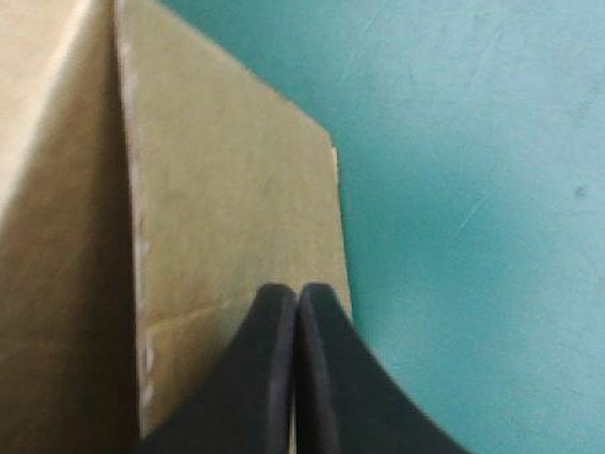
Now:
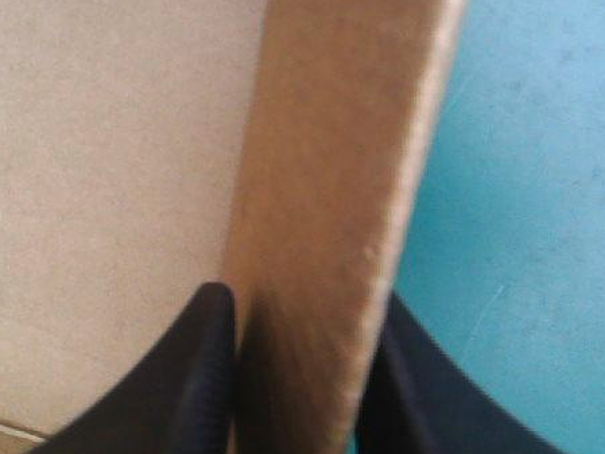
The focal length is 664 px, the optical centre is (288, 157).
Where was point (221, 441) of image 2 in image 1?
on the gripper
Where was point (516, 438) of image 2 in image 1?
on the gripper
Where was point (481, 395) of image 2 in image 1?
on the gripper
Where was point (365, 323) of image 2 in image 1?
moved
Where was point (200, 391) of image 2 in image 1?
on the gripper
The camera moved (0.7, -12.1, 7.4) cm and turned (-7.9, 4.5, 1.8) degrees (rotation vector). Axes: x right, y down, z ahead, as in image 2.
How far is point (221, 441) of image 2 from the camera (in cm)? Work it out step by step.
Match in image 1: it moves with the camera, so can't triangulate
Depth by eye ≈ 10.5 cm
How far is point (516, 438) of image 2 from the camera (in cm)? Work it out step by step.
Match in image 1: it moves with the camera, so can't triangulate
Depth by eye ≈ 7.4 cm
